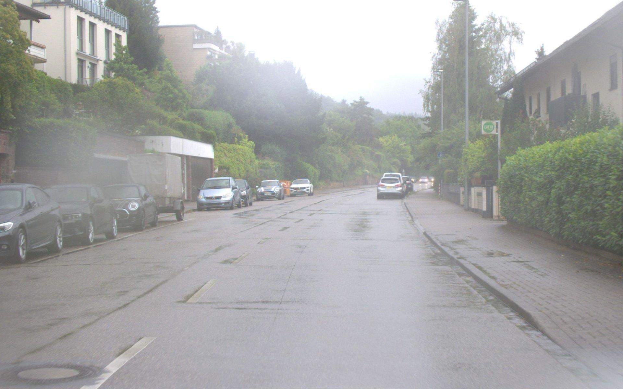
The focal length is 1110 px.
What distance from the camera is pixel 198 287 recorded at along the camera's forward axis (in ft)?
48.7

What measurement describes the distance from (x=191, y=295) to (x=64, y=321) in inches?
101

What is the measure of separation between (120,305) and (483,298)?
4.39 m

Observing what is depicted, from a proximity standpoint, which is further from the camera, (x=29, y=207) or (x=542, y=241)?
(x=542, y=241)

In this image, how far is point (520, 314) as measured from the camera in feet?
39.5

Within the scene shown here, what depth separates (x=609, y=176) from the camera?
1788cm

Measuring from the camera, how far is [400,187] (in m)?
76.1

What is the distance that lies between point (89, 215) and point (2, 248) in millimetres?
5816

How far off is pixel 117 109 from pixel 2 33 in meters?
24.4

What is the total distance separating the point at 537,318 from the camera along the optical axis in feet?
38.9

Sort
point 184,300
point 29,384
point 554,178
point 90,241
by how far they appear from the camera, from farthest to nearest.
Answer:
point 90,241
point 554,178
point 184,300
point 29,384

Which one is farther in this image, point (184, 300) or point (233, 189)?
point (233, 189)

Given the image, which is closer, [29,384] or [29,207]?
[29,384]

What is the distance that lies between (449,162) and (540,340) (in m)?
64.3

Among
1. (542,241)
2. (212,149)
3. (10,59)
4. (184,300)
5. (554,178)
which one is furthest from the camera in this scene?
(212,149)

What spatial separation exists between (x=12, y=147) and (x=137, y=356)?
1176 inches

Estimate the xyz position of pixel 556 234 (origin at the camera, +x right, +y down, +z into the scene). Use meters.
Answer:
(5.39, 0.95, 24.25)

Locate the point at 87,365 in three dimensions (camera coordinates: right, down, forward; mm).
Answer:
(-1775, 1389, 8893)

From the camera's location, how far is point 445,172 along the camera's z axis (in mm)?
78744

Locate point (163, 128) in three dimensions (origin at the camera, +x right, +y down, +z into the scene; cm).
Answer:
(-865, -366, 6569)

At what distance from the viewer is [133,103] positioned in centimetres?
5978

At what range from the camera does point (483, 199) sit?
44.9 metres

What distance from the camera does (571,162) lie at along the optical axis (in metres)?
22.3
